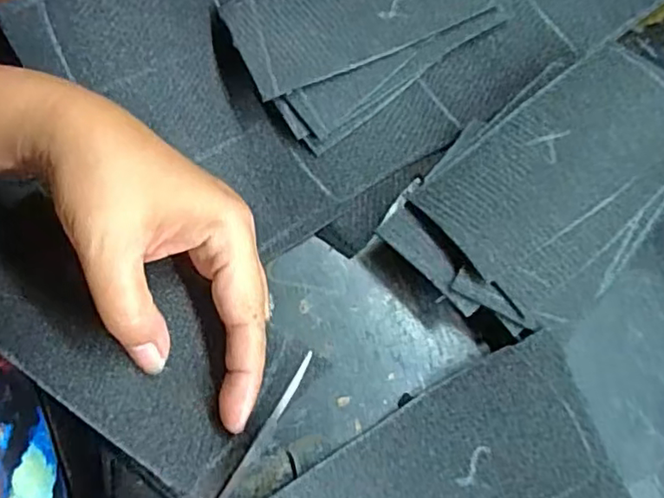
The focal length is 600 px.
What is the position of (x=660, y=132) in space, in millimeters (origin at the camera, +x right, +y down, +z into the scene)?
(195, -71, 382)

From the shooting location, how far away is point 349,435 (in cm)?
35.0

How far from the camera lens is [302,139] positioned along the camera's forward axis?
37.8 centimetres

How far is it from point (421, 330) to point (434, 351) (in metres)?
0.014

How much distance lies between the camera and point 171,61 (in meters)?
0.362

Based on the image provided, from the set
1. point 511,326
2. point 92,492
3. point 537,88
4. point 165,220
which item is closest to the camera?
point 165,220

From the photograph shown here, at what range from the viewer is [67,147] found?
0.234 metres

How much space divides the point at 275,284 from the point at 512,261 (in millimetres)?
135

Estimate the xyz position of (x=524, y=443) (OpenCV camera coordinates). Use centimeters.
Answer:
(10.2, 10.3, 34.7)

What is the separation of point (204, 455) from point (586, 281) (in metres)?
0.235

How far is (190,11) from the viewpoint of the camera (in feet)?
1.179

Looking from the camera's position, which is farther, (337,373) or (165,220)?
(337,373)

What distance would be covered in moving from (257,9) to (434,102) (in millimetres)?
132

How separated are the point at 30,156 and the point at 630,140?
33.3 cm

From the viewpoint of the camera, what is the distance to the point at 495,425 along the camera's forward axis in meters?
0.349

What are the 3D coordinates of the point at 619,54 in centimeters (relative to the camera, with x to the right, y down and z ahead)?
(17.8, -12.3, 39.1)

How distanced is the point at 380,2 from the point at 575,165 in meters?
0.159

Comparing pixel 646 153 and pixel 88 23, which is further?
pixel 646 153

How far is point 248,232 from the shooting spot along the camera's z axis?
0.247m

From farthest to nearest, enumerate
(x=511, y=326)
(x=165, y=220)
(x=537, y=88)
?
1. (x=537, y=88)
2. (x=511, y=326)
3. (x=165, y=220)

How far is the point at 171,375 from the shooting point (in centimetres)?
25.7

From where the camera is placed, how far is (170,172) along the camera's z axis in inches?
9.50
